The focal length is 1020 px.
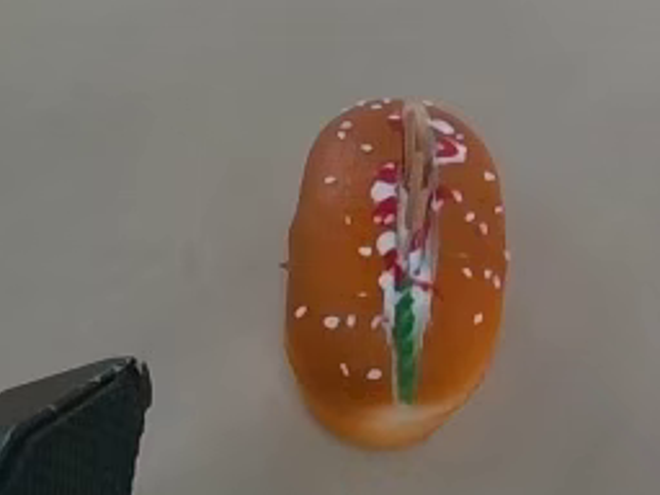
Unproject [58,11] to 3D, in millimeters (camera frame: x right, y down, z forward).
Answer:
(-68, -59, 262)

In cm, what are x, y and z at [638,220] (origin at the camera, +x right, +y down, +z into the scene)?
(8.0, -0.7, 25.8)

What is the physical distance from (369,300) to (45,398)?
11.0cm

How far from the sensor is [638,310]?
238 mm

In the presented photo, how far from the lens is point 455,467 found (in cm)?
20.4

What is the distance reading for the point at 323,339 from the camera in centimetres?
19.4

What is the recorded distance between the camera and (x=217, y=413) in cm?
20.4

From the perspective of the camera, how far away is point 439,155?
21.0cm

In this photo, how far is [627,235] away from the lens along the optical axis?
253mm

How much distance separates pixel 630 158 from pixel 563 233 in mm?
38

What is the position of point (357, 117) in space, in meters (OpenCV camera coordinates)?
(0.006, -0.028, 0.223)

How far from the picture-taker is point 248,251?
0.760 ft

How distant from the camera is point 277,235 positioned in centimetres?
23.6

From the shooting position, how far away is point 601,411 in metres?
0.22
